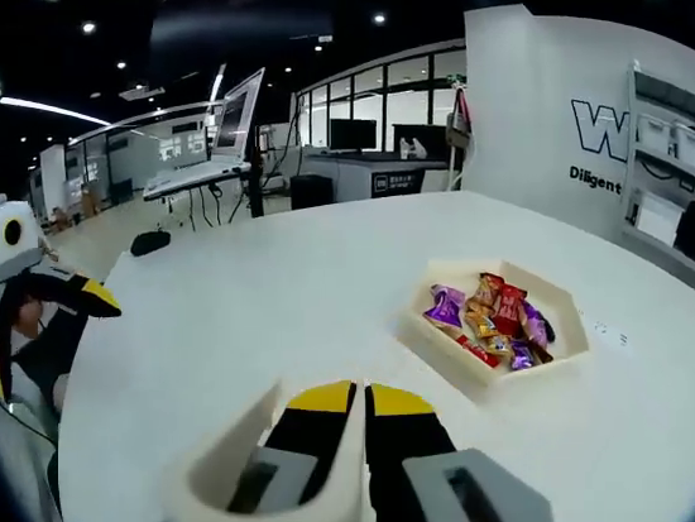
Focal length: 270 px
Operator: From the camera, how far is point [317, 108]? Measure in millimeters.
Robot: 5159 mm
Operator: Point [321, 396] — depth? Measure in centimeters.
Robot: 9.5 cm
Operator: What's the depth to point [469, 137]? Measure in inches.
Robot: 83.5 in
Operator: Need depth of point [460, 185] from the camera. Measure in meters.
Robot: 2.389 m
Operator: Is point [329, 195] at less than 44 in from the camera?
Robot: No
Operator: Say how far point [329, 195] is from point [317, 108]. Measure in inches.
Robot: 153.6 in
